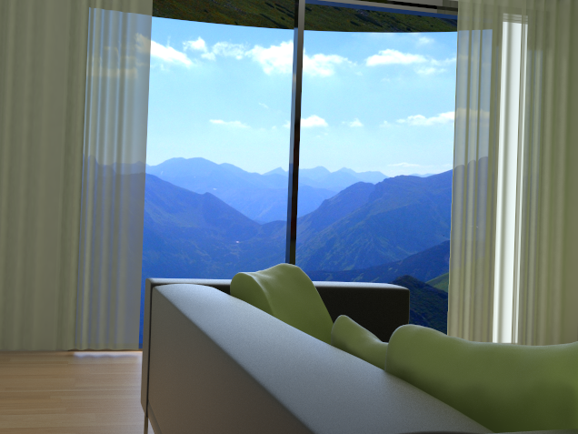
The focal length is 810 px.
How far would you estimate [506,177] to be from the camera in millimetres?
5720

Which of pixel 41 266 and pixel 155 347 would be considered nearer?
pixel 155 347

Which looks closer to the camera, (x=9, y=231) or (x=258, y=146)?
(x=9, y=231)

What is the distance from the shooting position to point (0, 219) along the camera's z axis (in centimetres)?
482

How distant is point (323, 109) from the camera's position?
11.8 m

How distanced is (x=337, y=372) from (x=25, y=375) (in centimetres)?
340

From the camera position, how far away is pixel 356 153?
11.8 metres

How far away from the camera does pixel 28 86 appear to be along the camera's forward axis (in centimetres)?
488

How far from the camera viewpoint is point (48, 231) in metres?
4.91

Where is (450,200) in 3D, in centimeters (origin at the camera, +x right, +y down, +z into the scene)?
(230, -23, 1154)

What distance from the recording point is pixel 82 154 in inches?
196

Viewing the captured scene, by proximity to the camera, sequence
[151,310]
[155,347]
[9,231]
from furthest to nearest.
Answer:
[9,231], [151,310], [155,347]

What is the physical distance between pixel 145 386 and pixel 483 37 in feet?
12.6

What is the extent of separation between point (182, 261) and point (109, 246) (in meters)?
6.46

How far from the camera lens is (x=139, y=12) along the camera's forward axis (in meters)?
5.05

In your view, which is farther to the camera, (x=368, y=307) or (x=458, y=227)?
(x=458, y=227)

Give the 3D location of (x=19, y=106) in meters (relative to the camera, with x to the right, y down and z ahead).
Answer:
(-1.63, -0.67, 4.87)

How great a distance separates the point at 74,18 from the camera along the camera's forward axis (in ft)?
16.3

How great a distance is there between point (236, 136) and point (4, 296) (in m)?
7.05

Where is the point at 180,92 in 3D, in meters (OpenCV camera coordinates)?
(-1.55, -1.77, 11.43)

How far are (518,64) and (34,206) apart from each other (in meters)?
3.45

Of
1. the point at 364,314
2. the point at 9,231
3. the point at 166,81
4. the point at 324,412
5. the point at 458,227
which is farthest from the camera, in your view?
the point at 166,81

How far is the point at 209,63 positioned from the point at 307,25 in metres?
1.55
